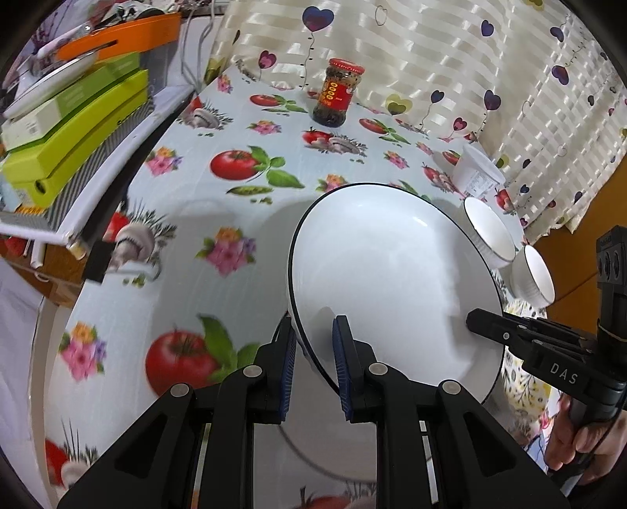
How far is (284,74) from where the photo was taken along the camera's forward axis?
1.450 feet

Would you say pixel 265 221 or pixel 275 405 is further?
pixel 265 221

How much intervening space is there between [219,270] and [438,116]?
672 millimetres

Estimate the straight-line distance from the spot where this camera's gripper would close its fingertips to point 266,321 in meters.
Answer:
0.083

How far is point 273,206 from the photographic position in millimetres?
268

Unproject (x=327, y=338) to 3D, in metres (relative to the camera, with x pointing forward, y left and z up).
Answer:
(0.125, -0.009, -0.041)

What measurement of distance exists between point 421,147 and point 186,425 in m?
0.630

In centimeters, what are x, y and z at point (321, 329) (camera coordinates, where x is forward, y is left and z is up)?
(12.7, -0.5, -3.6)

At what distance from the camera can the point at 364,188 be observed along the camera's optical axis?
16.8 centimetres

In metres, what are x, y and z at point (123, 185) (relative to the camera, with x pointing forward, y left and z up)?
(0.287, 0.306, 0.125)

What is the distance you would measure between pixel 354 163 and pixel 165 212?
28.5cm

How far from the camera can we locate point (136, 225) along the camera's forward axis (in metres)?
0.210

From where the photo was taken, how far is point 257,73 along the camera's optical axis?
435 mm

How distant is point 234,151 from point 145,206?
148 mm

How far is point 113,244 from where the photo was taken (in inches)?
7.54

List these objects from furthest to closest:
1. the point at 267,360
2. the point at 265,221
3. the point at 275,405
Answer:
the point at 265,221 → the point at 267,360 → the point at 275,405

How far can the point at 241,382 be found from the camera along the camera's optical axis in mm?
69

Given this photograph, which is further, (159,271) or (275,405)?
(159,271)

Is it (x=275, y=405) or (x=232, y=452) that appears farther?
(x=275, y=405)

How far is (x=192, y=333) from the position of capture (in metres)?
0.179

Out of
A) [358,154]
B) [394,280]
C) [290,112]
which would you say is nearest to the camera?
[394,280]

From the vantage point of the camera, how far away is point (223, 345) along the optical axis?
0.595ft

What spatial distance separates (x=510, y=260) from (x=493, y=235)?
82 mm

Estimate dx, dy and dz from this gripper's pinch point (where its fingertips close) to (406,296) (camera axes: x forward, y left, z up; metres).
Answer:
(0.032, -0.068, 0.010)

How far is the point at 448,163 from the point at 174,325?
637 mm

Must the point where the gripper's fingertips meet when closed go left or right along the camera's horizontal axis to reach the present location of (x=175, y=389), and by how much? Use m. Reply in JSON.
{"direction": "left", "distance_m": 0.045}

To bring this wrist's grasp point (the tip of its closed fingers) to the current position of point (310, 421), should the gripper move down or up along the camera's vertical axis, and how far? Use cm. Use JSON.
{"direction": "down", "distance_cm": 8.9}
